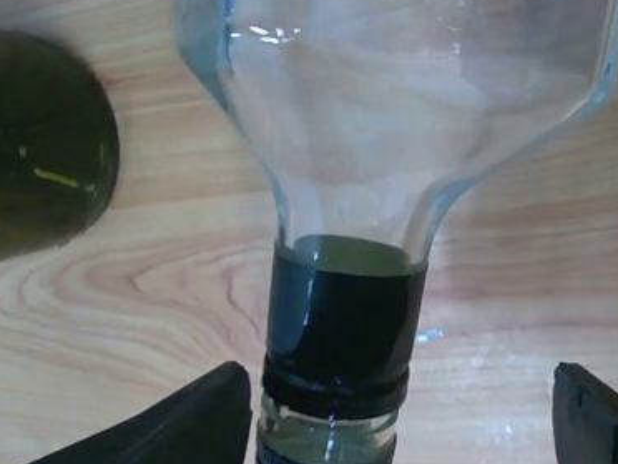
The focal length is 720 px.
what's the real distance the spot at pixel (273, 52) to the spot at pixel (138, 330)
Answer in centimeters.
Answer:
18.0cm.
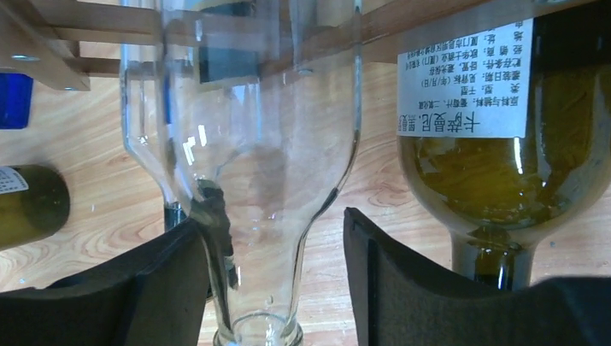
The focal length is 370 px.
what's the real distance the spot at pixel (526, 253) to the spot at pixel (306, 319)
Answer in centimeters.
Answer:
17.5cm.
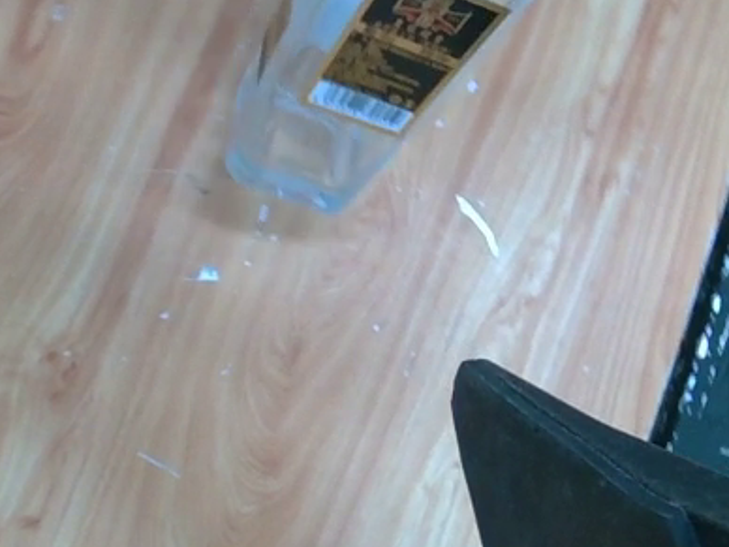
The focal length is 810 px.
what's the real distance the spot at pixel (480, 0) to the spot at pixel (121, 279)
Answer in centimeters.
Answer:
21.8cm.
